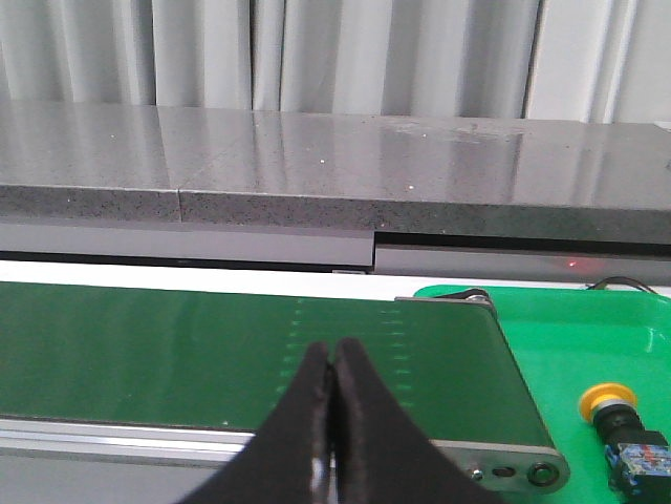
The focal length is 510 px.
1. Can you measure the green tray near (x=572, y=347) to the button near (x=621, y=424)?
About 13.8 centimeters
2. Find the real distance, not the image one, between the green conveyor belt near (x=211, y=357) and pixel (x=265, y=30).
About 88.4 centimeters
3. What's the distance to the green conveyor belt near (x=211, y=357) from the camera position?
About 33.6 centimeters
4. What is the depth value of the button near (x=621, y=424)?
About 34.6 centimeters
